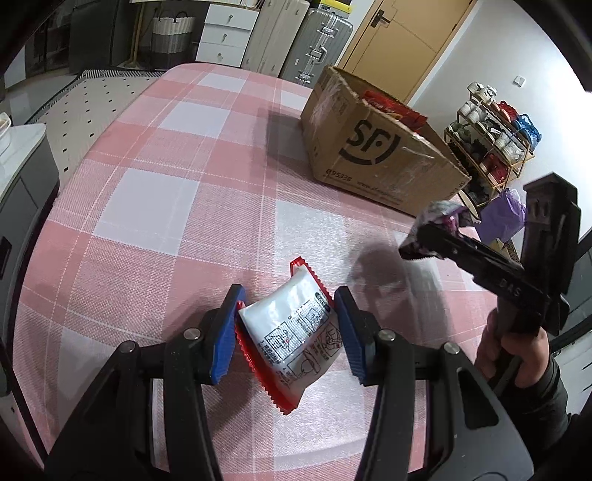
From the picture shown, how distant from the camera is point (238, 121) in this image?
12.10 inches

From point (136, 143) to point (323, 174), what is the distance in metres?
0.237

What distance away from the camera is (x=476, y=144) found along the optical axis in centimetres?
160.4

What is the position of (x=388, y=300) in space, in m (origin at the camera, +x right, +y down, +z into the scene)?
(0.104, 0.071, 0.223)

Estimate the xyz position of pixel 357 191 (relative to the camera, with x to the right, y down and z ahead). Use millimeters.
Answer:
(89, -59, 297)

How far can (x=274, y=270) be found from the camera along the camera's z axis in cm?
19.4

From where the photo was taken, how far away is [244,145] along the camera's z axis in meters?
0.279

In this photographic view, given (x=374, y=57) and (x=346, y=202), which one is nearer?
(x=346, y=202)

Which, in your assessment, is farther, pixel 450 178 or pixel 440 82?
pixel 440 82

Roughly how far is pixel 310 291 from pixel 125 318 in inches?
5.17

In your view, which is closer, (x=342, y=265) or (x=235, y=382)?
(x=235, y=382)

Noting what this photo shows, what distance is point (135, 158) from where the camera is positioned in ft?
0.655

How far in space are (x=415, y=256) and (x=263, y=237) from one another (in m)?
0.167

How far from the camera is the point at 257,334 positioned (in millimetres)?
94

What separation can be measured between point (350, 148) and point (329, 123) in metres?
0.043

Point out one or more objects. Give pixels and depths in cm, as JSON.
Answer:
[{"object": "cardboard box", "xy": [374, 155], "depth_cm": 24.8}, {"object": "checked tablecloth", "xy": [155, 192], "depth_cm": 18.9}]

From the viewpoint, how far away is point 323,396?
5.66 inches

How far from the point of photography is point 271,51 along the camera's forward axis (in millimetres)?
1496
